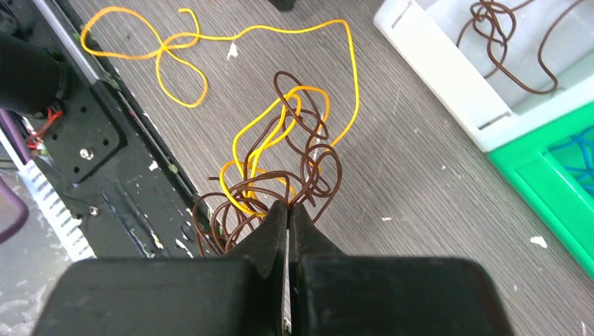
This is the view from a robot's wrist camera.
[request] ok so the surface at (54, 97) and the surface at (409, 150), which one is further away from the camera in this shot
[reply] The surface at (54, 97).
[request] How far does the camera sit from the surface at (185, 79) (centimetres)? Round it.
[reply] 27 centimetres.
[request] Straight-line distance, the surface at (334, 267) to the surface at (54, 97) (centimetres)? Round it.
[reply] 34 centimetres.
